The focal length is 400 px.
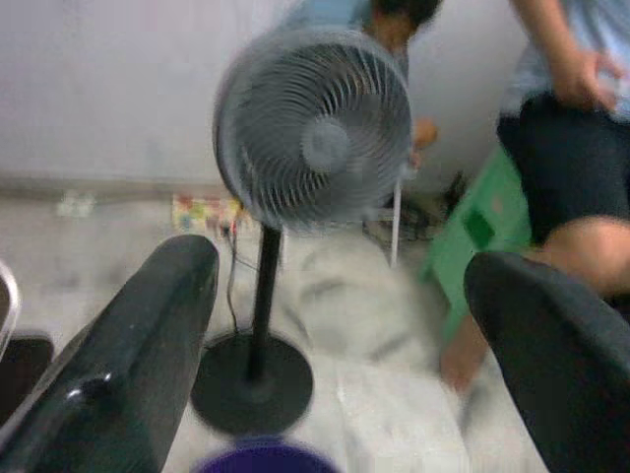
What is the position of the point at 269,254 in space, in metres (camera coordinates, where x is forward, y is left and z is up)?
(0.733, 0.087, -0.030)

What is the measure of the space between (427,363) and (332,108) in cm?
85.6

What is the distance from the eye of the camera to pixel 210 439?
0.83 m

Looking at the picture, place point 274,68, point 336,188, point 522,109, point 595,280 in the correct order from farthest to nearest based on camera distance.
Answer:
point 522,109
point 595,280
point 336,188
point 274,68

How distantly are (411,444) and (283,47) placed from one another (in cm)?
87.0

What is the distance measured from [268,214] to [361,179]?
0.13m

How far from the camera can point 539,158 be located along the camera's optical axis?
0.86 metres

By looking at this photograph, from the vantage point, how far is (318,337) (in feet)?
3.58

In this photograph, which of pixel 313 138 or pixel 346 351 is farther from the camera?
pixel 346 351

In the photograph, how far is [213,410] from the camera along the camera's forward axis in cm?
85.6

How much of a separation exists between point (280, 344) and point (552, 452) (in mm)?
987

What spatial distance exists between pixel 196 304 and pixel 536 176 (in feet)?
3.07

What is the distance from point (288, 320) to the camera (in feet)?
3.65

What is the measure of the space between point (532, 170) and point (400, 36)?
52.9cm

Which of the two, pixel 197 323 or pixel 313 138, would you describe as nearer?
pixel 197 323

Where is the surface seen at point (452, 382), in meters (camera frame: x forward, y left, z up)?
(1.076, -0.361, -0.387)

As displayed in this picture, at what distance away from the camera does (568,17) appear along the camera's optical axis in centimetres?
84.6

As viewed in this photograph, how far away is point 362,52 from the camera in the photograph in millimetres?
465

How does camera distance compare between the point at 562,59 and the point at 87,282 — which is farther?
the point at 87,282

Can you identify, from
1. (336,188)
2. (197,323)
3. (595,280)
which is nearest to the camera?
(197,323)

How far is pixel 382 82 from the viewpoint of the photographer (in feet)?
1.60

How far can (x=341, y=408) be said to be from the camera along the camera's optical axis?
945mm

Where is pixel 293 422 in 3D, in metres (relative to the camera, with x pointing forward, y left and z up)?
(0.881, 0.051, -0.402)
